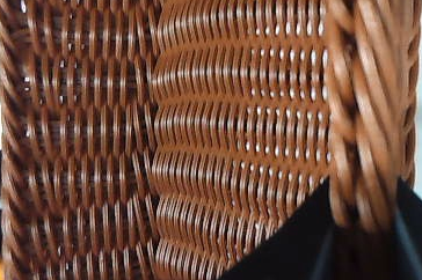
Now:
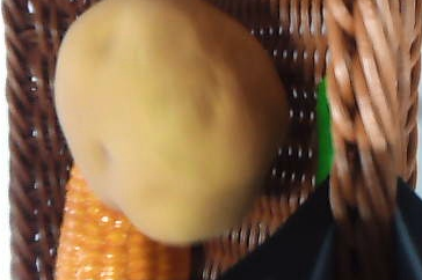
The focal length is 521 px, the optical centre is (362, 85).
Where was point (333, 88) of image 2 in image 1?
moved
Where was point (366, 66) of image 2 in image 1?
moved
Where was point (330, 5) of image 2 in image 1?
moved
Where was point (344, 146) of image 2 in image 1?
moved
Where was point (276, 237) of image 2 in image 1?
on the gripper
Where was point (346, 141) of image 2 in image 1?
moved
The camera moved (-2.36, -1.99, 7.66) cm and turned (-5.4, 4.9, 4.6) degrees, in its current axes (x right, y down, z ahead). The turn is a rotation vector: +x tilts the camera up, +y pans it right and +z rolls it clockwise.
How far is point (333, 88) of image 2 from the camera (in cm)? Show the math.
Match in image 1: it moved, so can't triangulate
Estimated depth: about 10.6 cm
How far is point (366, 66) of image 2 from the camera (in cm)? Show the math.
Match in image 1: it moved, so can't triangulate
Estimated depth: about 10.3 cm
